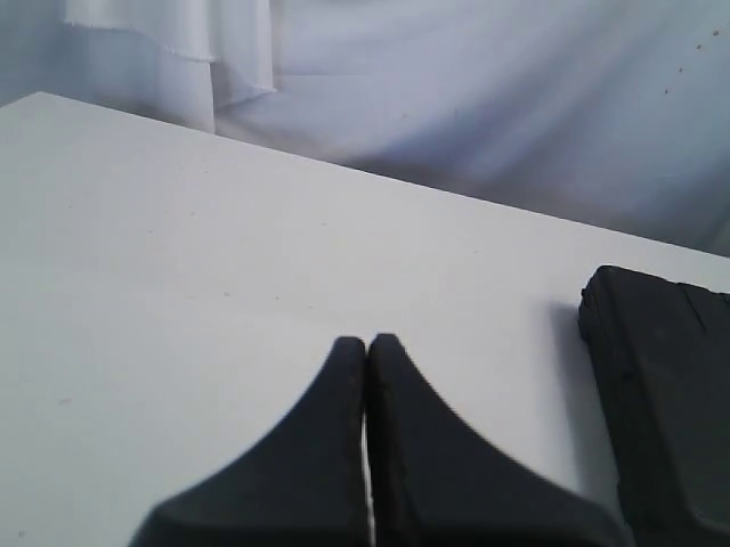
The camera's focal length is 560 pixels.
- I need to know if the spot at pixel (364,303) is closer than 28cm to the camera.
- no
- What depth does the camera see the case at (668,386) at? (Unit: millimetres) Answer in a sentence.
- The depth of the case at (668,386) is 387mm.
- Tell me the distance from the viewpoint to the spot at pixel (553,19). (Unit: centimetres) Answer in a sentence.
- In this image, the depth of the spot at pixel (553,19) is roughly 76.5cm.
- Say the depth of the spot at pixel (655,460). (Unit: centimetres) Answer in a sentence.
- The distance from the camera to the spot at pixel (655,460) is 34.5cm.
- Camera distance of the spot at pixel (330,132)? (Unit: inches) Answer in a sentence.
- The z-distance from the camera to the spot at pixel (330,132) is 34.8in.
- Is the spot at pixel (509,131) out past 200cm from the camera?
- no
